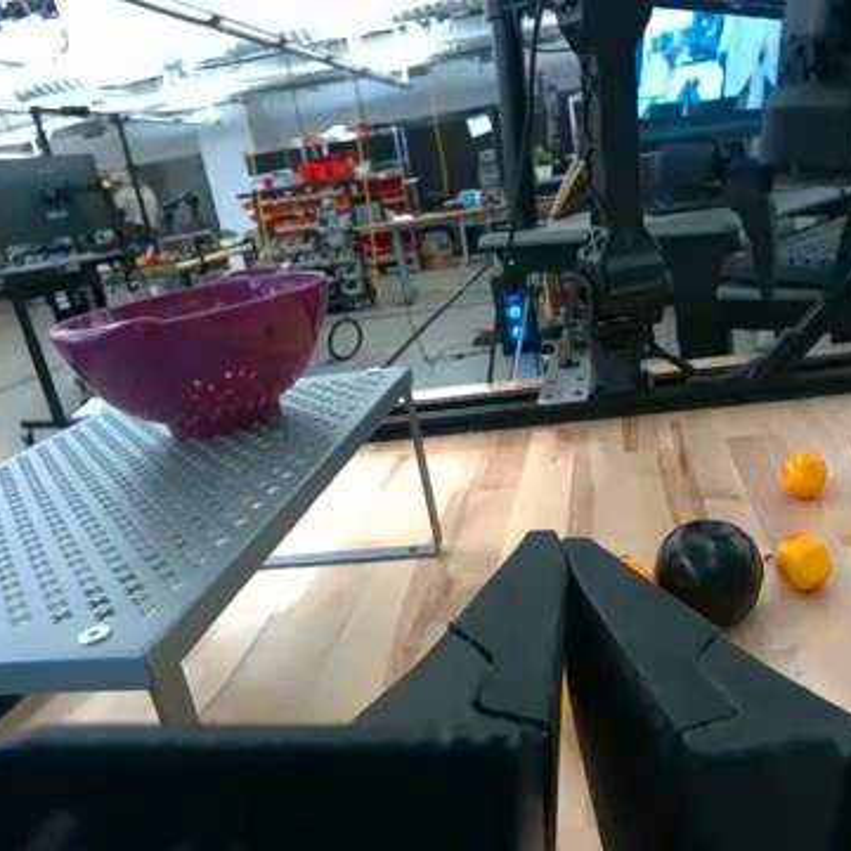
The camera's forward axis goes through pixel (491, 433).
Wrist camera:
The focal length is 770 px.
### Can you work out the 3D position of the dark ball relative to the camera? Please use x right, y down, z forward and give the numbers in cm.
11.4, 7.2, 40.2

